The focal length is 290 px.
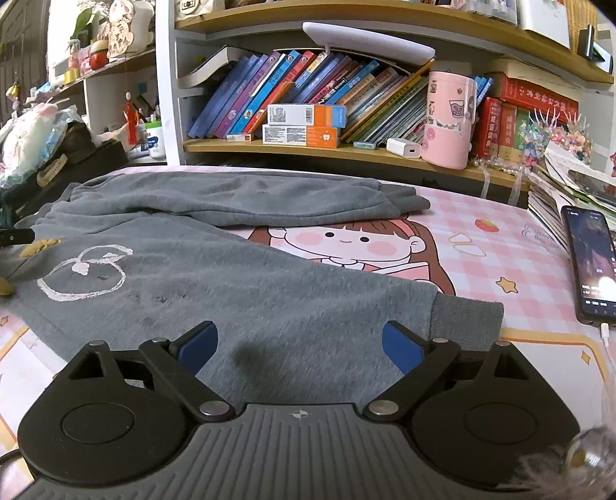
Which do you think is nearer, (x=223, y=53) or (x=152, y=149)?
(x=223, y=53)

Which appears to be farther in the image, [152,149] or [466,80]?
[152,149]

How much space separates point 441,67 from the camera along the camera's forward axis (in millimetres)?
444

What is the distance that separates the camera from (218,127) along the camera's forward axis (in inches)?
23.29

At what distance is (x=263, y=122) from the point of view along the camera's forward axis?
0.55m

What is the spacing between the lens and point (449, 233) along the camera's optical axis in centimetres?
30.7

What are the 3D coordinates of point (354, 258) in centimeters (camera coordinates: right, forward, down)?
(5.2, 26.5, 0.1)

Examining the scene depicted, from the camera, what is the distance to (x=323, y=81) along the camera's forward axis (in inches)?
18.89

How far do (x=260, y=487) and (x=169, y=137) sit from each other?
648 millimetres

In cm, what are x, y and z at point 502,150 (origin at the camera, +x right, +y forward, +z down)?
(43.8, 47.2, -22.9)

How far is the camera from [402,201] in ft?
1.12

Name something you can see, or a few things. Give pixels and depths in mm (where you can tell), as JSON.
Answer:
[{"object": "ribbed cuff", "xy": [466, 319]}, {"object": "lit phone", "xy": [589, 262]}, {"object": "pink cup", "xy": [447, 119], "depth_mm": 378}]

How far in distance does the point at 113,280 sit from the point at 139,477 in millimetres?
238

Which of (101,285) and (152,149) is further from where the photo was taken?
(152,149)

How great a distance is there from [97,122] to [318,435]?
102.1 centimetres

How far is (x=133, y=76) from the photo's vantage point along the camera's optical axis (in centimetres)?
75.5

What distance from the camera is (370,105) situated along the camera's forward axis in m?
0.48

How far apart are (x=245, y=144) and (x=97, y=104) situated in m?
0.61
